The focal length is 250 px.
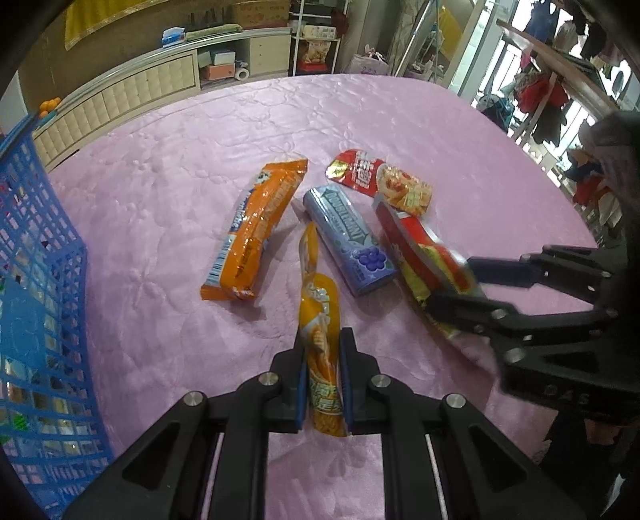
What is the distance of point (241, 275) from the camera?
0.421ft

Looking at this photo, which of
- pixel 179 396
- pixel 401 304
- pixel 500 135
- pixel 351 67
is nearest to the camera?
pixel 179 396

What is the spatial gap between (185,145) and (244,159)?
0.079 meters

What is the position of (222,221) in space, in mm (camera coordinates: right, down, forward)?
(-72, -33, 163)

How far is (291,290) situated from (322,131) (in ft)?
0.611

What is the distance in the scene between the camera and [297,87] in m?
0.300

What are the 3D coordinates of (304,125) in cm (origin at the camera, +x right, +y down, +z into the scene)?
(-2.1, -15.8, 24.0)

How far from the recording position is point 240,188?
0.594 ft

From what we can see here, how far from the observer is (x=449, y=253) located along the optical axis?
14.7cm

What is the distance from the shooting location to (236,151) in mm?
204

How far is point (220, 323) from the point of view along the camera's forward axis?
0.129 meters

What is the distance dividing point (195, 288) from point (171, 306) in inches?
0.77

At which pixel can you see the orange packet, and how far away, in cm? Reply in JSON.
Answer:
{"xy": [320, 320], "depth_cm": 10.4}

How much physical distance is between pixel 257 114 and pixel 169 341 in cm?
25.9

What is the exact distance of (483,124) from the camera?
37.6cm

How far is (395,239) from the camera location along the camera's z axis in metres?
0.149

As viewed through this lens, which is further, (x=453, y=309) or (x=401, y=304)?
(x=401, y=304)

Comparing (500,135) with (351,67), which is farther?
(351,67)
